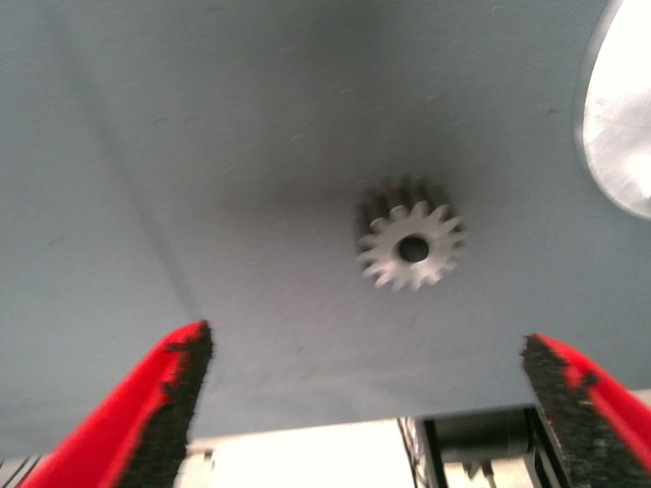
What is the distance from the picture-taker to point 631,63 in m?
0.132

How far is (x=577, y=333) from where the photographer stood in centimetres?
22.5

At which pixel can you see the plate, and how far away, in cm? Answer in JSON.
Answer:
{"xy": [623, 122], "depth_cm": 14.4}

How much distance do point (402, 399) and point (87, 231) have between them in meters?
0.201

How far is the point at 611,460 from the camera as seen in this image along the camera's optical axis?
0.217 feet

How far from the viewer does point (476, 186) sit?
0.164 metres

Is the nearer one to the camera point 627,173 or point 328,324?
point 627,173

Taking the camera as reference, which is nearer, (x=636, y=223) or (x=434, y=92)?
(x=434, y=92)

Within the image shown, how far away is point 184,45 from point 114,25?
21 mm

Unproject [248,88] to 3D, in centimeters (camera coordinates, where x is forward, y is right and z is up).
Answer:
(13.6, -2.9, 5.5)

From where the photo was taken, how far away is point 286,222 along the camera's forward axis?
0.556 ft

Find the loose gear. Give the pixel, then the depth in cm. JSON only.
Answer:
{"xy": [410, 247], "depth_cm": 15.4}

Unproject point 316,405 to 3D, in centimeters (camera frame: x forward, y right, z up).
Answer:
(25.2, -1.0, -10.1)

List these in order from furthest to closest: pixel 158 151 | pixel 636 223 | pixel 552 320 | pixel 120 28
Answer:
pixel 552 320, pixel 636 223, pixel 158 151, pixel 120 28

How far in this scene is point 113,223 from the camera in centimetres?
16.6

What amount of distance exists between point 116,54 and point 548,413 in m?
0.159

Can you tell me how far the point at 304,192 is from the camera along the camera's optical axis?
0.531 feet

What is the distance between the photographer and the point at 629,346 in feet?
0.773

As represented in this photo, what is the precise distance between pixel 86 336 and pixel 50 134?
0.111 meters
